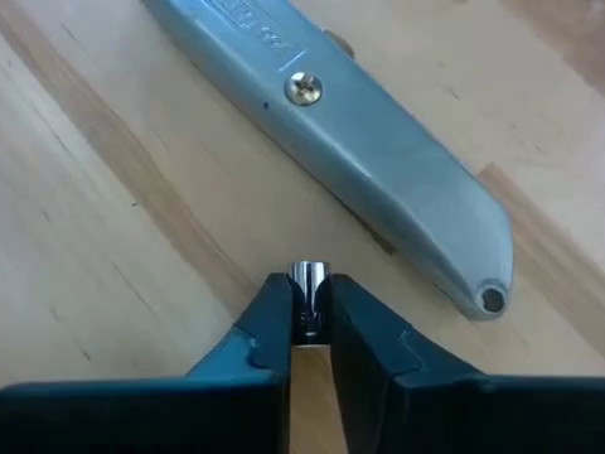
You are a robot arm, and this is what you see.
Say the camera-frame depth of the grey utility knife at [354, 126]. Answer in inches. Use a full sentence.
The camera is 4.0 inches from the grey utility knife at [354, 126].
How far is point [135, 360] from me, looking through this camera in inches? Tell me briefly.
Its depth is about 4.1 inches.
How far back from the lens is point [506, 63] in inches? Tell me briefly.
Depth: 5.1 inches.
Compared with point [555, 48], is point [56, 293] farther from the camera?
No
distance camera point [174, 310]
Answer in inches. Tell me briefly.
Somewhere near 4.3 inches.
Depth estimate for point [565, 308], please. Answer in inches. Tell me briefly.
I'd estimate 4.6 inches.
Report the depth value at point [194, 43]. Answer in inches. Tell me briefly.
The camera is 4.4 inches from point [194, 43].
